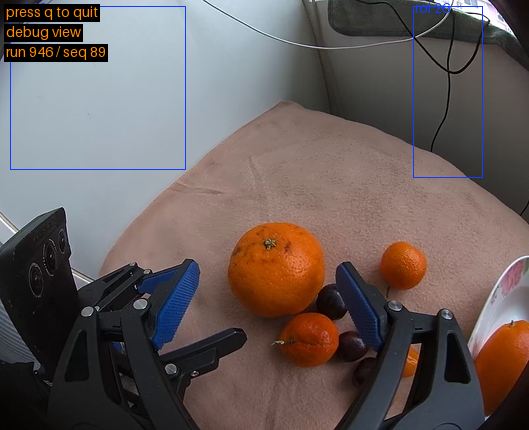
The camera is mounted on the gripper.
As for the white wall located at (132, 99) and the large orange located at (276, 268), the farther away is the white wall.
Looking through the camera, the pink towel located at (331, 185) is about 0.205m away.
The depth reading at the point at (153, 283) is 0.146m.
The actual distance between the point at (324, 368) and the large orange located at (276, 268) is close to 0.090m.
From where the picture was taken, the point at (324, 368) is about 0.112m away.
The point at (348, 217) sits 0.181m from the camera.
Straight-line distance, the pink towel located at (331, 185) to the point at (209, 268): 0.152m.
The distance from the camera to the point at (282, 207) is 0.211m.
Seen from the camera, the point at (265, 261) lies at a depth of 0.127m.
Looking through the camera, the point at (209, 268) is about 0.194m away.
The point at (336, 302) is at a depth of 0.127m.
